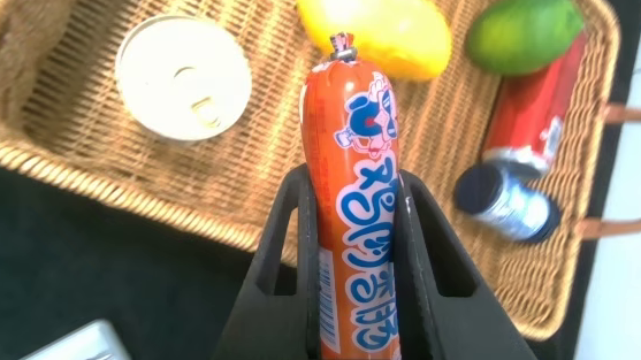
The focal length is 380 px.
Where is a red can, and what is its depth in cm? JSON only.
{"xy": [534, 99], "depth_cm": 31.7}
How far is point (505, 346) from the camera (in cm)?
7.1
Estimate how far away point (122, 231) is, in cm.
21.8
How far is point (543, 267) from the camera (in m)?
0.320
